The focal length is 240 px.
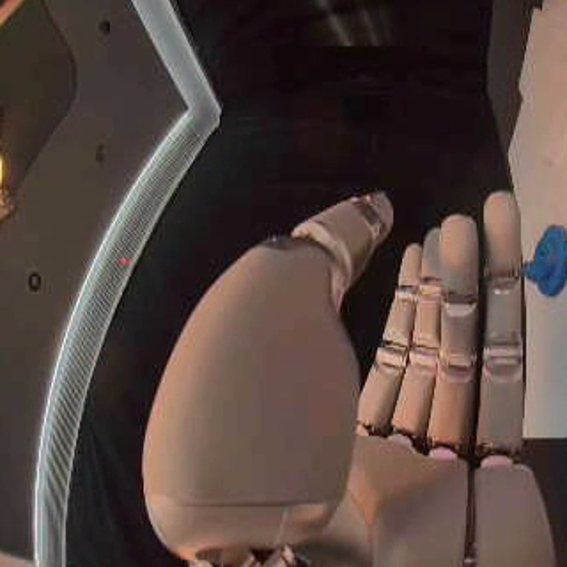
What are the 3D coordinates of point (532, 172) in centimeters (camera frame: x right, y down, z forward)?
(31.0, -12.3, 18.0)

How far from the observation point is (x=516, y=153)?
0.231 meters

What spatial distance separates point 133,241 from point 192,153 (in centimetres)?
59.4

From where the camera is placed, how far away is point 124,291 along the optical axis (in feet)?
4.301

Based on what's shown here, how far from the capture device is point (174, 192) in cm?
145.4

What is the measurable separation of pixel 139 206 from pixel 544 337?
1681mm

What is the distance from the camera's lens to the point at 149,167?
1324 mm

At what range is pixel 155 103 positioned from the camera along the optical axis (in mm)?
1297

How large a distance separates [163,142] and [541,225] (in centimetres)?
174.6

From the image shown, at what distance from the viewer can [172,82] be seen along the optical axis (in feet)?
4.395

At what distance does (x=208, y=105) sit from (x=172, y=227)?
2.639 feet

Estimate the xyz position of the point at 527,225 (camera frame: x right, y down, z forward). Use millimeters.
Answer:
(314, -67, 199)

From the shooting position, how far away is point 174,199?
1.412m

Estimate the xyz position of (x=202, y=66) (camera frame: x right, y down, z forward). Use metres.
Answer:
(-0.643, -1.228, 1.441)

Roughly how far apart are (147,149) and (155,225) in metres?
0.385

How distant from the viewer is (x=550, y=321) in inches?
5.23

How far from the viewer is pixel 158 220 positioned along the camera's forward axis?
141.3 cm
